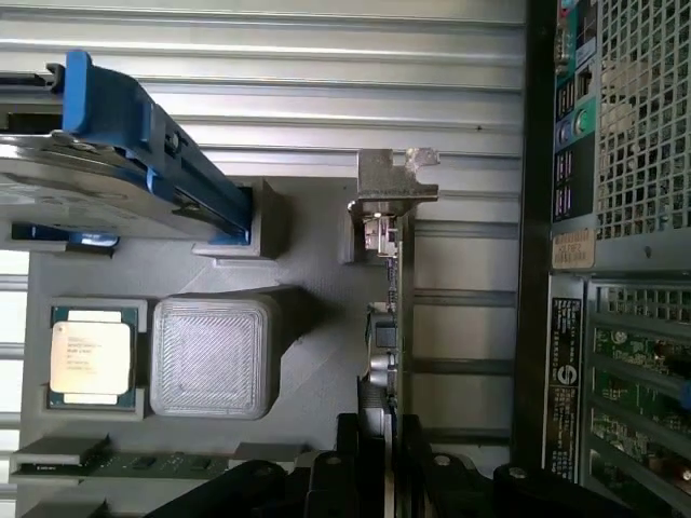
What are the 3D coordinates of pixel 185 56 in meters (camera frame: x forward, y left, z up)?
(0.251, 0.095, 0.124)

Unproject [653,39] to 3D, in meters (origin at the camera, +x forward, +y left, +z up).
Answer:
(0.155, -0.114, 0.083)

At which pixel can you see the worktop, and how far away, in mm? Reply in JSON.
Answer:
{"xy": [324, 65], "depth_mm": 250}

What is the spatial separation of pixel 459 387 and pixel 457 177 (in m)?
0.121

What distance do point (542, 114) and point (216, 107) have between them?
184 mm

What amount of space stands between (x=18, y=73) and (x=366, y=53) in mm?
199

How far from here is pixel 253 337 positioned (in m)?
0.098

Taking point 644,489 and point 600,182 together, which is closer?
point 600,182

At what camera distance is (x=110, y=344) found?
223mm

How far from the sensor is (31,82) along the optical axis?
90mm

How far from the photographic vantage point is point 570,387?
222 millimetres

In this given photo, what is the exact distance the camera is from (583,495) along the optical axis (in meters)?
0.089

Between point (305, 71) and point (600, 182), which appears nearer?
point (600, 182)

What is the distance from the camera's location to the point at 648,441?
0.218 metres

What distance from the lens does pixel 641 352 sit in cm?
22.0

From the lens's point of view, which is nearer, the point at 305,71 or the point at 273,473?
the point at 273,473

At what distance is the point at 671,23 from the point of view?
14.7 centimetres

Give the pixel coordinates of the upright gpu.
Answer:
(391,313)

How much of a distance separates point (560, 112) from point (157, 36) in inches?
9.23
